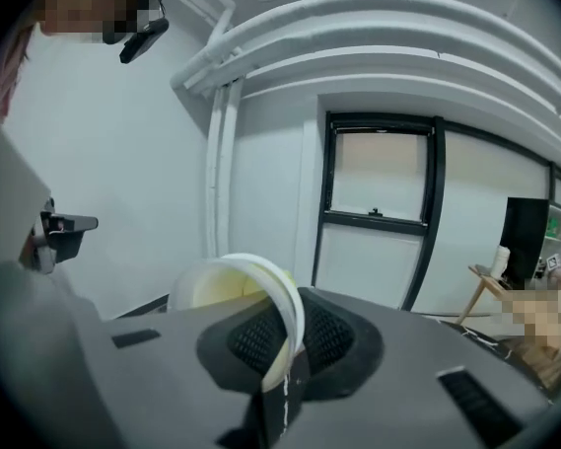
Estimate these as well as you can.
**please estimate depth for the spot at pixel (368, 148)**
The camera is 98.7 centimetres from the spot at pixel (368, 148).

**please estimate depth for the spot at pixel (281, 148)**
The camera is 101.4 centimetres from the spot at pixel (281, 148).

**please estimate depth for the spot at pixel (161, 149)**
The camera is 96.8 centimetres from the spot at pixel (161, 149).

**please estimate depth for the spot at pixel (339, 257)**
The camera is 125.7 centimetres from the spot at pixel (339, 257).

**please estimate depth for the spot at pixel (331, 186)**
The camera is 117.6 centimetres from the spot at pixel (331, 186).

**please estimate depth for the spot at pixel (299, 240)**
The camera is 107.4 centimetres from the spot at pixel (299, 240).

